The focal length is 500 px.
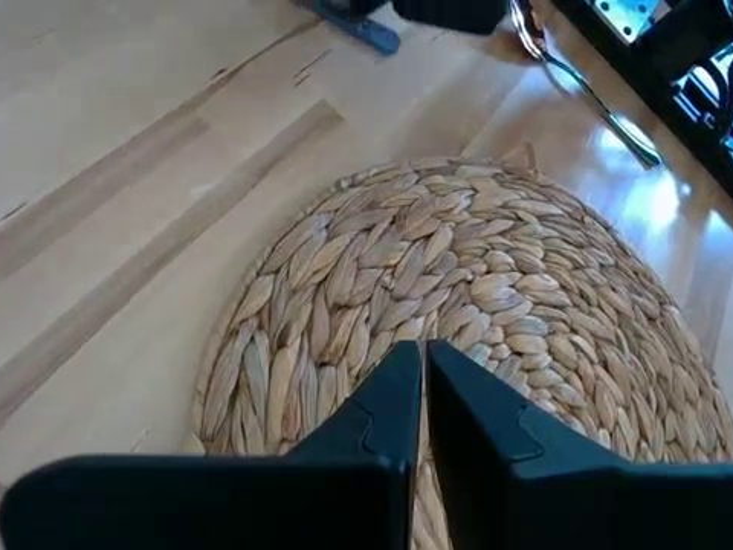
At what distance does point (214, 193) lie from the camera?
250 mm

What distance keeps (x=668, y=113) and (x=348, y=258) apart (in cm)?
38.5

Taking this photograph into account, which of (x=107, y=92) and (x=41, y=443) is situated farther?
(x=107, y=92)

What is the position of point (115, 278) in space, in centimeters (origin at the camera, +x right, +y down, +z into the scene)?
(-10.8, 0.2, 21.5)

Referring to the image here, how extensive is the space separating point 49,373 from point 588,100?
16.88 inches

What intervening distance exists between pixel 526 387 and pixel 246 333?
151 mm

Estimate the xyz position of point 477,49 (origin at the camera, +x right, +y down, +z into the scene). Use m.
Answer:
(0.085, -0.173, 0.377)

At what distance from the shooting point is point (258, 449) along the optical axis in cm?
20.3

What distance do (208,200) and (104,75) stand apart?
0.264 ft

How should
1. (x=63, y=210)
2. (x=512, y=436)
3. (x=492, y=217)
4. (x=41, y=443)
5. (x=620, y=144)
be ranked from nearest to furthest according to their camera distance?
(x=512, y=436)
(x=41, y=443)
(x=63, y=210)
(x=492, y=217)
(x=620, y=144)

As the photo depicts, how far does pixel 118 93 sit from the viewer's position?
0.808 feet

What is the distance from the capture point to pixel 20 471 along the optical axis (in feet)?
0.589

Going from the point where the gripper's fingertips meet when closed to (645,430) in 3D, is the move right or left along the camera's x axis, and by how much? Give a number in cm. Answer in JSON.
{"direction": "right", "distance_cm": 15.7}

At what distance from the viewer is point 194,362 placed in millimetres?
218

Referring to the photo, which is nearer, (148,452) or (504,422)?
(504,422)

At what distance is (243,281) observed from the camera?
224 mm

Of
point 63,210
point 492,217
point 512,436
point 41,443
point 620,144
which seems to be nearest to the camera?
point 512,436

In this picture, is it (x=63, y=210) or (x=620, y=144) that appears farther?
(x=620, y=144)

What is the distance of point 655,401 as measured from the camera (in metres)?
0.307

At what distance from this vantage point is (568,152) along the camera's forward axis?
0.381 meters

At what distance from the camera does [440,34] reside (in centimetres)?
36.8

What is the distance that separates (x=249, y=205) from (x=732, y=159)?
0.454 m

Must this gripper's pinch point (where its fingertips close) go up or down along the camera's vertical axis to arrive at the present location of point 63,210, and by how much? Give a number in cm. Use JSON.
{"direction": "up", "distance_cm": 4.8}

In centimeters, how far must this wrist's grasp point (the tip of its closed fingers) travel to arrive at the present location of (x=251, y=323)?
12.6

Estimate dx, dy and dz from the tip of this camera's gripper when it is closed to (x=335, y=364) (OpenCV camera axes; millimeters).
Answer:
(-27, 21, 116)

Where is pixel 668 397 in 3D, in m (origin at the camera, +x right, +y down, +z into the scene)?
(0.195, 0.080, 0.312)

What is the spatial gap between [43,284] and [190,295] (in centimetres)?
5.7
